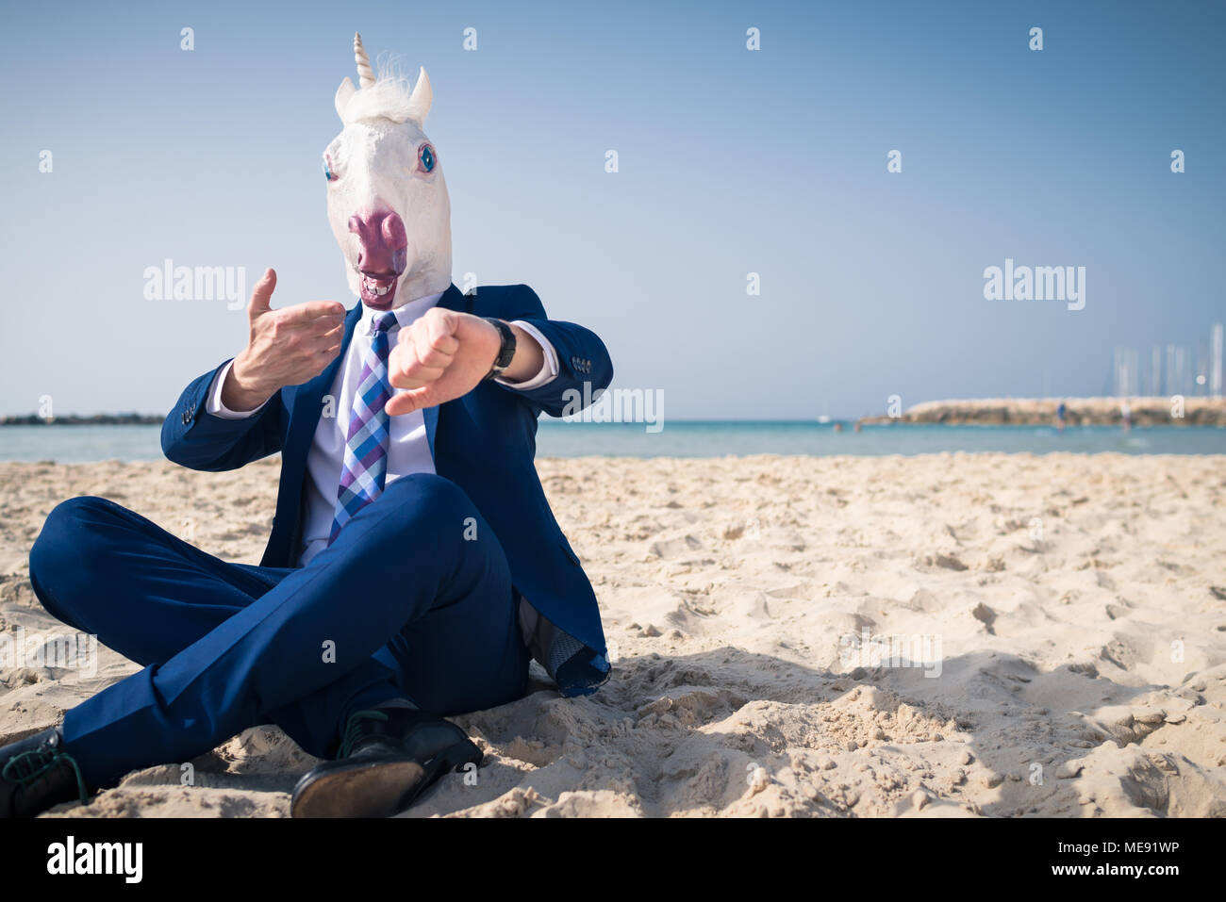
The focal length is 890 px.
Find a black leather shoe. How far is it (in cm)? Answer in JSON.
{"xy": [383, 763], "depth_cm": 117.5}
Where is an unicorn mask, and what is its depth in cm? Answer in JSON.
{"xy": [388, 188], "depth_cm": 163.9}
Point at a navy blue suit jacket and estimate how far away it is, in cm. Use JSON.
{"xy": [456, 450], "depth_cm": 152.9}
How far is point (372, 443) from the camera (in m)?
1.508
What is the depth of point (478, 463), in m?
1.531
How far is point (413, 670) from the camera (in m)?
1.460
